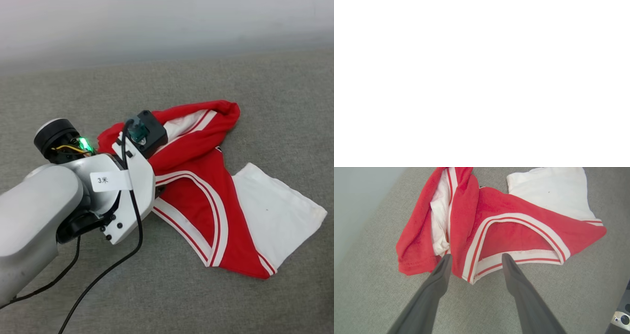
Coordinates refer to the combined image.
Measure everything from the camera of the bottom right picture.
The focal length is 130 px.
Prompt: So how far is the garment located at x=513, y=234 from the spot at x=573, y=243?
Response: 89 mm

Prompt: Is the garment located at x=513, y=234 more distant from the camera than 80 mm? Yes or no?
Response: yes

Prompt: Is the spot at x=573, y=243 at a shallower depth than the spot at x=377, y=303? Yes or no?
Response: yes

